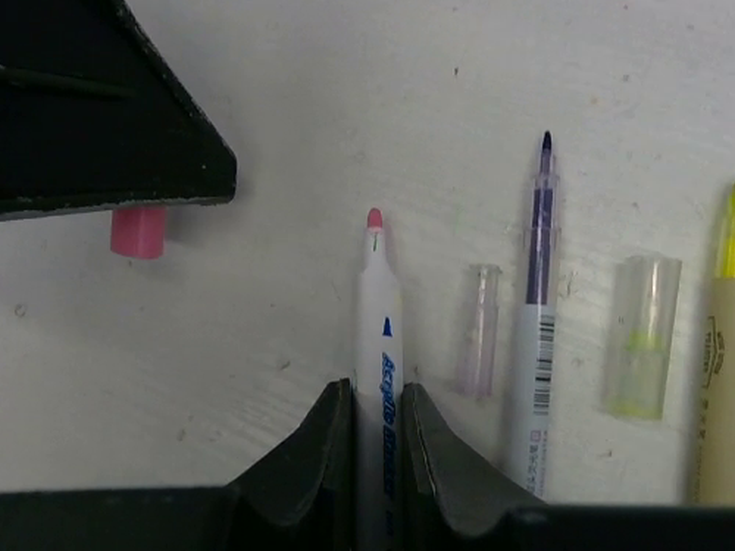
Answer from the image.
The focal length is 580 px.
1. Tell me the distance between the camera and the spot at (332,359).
15.5 cm
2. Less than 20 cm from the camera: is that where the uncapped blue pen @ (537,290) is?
yes
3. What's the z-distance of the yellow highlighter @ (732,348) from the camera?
12.8 cm
